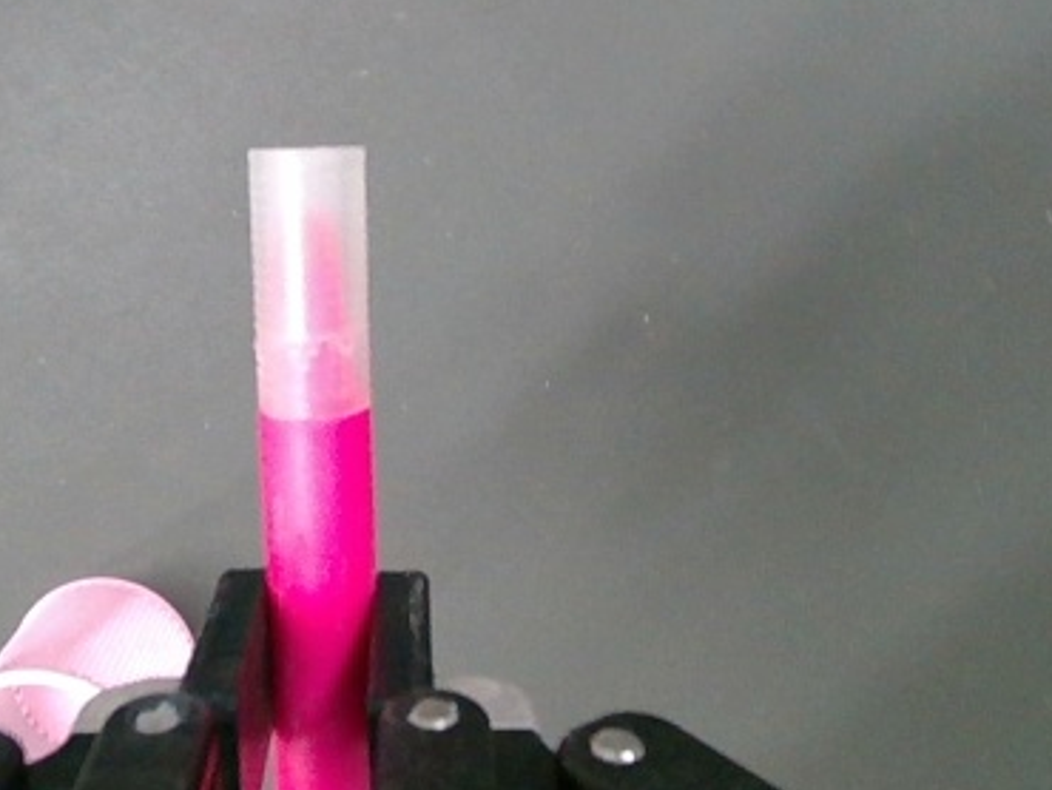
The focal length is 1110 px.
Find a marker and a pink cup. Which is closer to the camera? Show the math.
Marker: at (317, 484), depth: about 13.8 cm
Pink cup: at (61, 640), depth: about 42.4 cm
Comparison: 13.8 < 42.4
Answer: marker
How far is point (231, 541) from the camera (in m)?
0.47
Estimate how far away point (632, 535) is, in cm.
47.4
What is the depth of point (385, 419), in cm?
46.7
